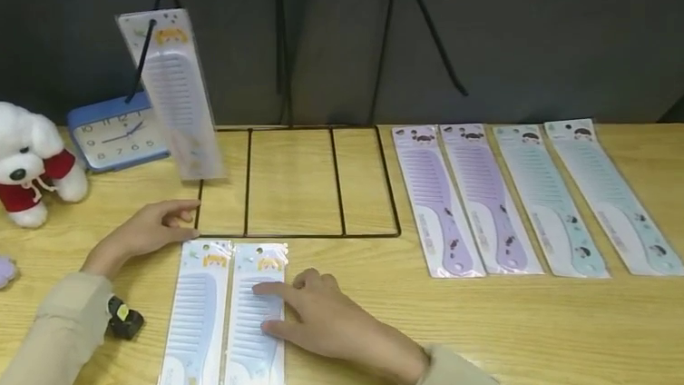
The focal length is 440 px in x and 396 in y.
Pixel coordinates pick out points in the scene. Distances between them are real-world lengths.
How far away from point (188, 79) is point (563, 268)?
46.9 cm

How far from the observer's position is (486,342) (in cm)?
49.3

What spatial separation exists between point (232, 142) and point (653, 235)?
532 mm

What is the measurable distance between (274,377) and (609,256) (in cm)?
40.3

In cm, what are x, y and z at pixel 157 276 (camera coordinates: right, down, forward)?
(-21.7, 11.2, 49.9)

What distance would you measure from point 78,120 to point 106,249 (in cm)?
21.9

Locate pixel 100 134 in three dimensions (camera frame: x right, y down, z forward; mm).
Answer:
(-328, -89, 554)

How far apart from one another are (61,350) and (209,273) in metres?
0.185

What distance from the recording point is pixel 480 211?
60.5 centimetres

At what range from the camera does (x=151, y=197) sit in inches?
22.83

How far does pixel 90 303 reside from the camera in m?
0.383

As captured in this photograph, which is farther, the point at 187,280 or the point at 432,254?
the point at 432,254

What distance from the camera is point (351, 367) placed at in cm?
45.8

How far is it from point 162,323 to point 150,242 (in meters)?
0.100

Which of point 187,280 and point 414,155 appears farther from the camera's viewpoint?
point 414,155

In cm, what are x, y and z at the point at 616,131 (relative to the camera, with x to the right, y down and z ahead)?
(38.2, -9.8, 74.3)

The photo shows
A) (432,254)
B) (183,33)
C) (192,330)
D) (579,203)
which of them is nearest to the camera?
(183,33)

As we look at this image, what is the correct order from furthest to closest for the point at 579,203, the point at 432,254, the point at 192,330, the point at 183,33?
the point at 579,203 → the point at 432,254 → the point at 192,330 → the point at 183,33

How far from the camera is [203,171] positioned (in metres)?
0.547

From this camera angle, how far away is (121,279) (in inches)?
19.49

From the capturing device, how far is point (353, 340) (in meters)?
0.380

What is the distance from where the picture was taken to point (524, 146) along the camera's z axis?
0.692 metres

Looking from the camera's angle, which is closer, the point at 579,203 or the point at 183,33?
the point at 183,33
